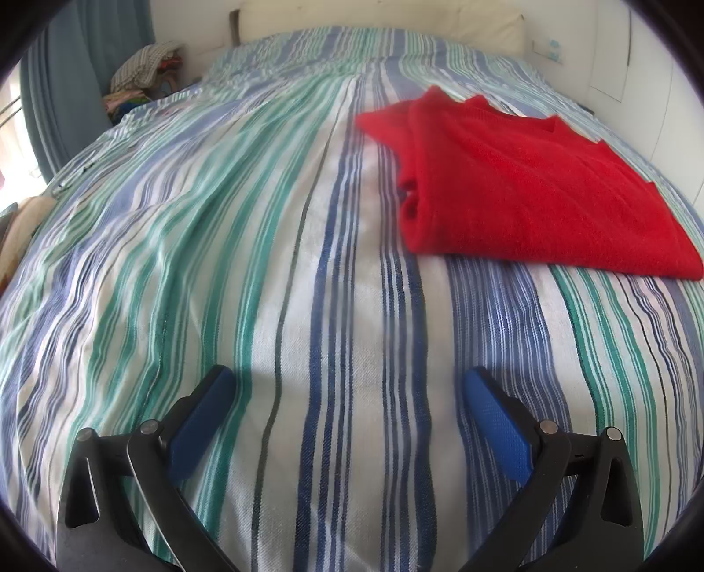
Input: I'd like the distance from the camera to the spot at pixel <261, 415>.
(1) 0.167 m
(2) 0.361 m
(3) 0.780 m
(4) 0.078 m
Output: (4) 0.078 m
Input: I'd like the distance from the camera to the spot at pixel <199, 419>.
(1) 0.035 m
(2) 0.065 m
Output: (2) 0.065 m
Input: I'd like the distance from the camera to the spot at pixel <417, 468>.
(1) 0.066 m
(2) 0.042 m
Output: (1) 0.066 m
